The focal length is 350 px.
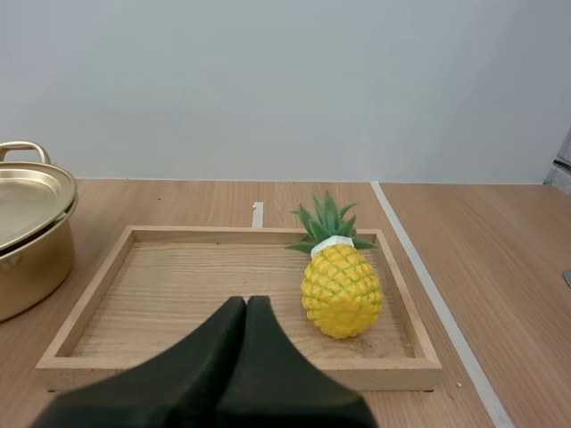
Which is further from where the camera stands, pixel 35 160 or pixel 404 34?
pixel 35 160

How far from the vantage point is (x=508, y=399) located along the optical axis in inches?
9.20

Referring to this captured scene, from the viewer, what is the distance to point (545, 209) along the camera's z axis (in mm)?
453

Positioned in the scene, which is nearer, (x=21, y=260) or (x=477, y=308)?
(x=21, y=260)

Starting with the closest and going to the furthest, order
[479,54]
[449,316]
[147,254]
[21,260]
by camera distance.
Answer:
[21,260]
[449,316]
[147,254]
[479,54]

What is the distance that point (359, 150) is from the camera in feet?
1.57

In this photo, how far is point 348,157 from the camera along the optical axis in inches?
19.04

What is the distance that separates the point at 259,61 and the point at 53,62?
24.3 cm

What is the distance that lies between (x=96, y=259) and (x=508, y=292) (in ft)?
1.31

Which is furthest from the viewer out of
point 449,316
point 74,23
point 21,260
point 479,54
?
point 479,54

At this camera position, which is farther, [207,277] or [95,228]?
[95,228]

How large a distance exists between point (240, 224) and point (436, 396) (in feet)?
0.85

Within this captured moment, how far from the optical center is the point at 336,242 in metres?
0.28

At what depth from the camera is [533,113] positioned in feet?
1.50

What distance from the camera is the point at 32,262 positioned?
265 mm

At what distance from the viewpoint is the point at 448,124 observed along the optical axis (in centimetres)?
46.1

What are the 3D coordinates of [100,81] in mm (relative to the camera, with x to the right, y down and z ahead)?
(-229, -166, 418)

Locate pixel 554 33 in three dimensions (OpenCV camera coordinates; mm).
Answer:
(311, -215, 400)

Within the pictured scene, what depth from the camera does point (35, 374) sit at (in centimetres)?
23.9

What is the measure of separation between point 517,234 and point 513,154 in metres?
0.15

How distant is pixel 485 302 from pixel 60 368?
13.25 inches

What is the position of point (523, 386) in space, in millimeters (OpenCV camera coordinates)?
(166, 120, 242)

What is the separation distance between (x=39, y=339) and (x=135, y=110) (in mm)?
291
